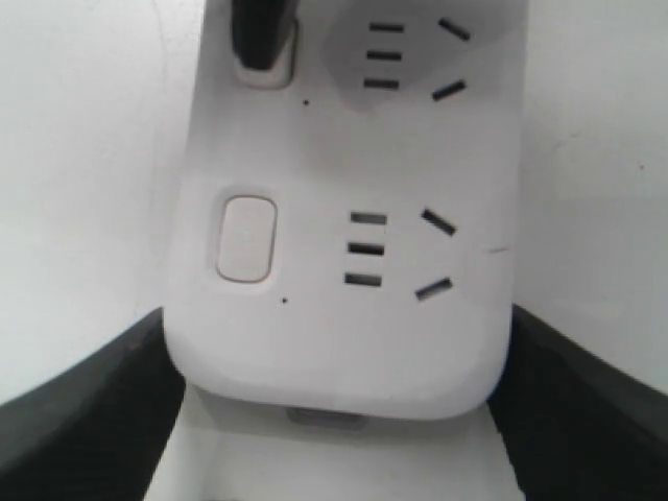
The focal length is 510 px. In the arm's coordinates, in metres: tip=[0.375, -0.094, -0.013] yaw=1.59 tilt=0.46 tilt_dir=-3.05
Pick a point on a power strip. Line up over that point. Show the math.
Power strip: at (344, 344)
Spot straight below the gripper: (339, 364)
Offset right in the image ≈ 0.001 m
Offset up in the image ≈ 0.007 m
Image right, in the arm's axes = (cos(yaw), sin(yaw)) = (cos(1.59), sin(1.59)) = (-0.019, 1.000)
Image up, in the arm's axes = (-sin(yaw), cos(yaw)) = (-1.000, -0.019)
Move = offset right * image right + offset up * image up = 0.001 * (-0.019, 1.000) + 0.007 * (-1.000, -0.019) = (-0.007, 0.001) m
Goal = tip + move = (0.375, -0.094) + (-0.007, 0.001) = (0.368, -0.093) m
Length of the move = sqrt((-0.007)^2 + 0.001^2) = 0.007 m
Lined up before moving (within 0.02 m)? 0.007 < 0.02, so yes
